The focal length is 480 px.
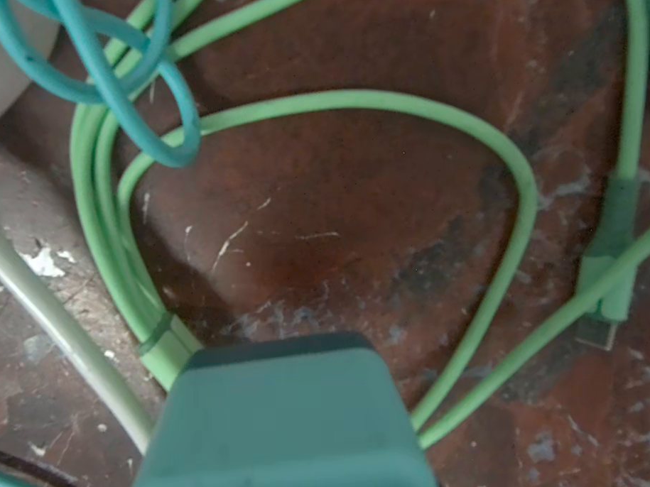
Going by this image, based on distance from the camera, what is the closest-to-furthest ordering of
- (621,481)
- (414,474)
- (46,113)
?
(414,474)
(46,113)
(621,481)

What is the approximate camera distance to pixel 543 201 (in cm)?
12.1

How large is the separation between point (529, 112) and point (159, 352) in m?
0.10

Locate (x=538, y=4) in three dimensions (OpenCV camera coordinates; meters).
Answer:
(0.046, -0.049, 0.106)

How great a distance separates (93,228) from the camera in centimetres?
10.9

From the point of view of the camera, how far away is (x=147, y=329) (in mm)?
113

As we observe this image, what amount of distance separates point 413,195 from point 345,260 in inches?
0.89

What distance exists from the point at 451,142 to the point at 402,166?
12 mm

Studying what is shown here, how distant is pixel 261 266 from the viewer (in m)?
0.12

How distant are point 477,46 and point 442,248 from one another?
0.04m

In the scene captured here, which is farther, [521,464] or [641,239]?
[521,464]

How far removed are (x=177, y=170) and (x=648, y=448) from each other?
14.7 cm

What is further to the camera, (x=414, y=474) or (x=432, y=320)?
(x=432, y=320)

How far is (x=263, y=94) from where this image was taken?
0.11 m

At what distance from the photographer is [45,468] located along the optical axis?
13.9 centimetres

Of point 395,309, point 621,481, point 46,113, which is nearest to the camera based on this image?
point 46,113

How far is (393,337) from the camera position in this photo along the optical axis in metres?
0.13

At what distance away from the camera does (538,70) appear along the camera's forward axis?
111 mm

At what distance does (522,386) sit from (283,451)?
96 millimetres

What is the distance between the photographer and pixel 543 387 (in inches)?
5.48

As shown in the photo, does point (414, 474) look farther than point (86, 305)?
No

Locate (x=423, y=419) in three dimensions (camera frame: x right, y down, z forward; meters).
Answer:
(0.025, 0.044, 0.136)

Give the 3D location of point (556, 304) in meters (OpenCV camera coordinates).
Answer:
(0.058, 0.014, 0.131)
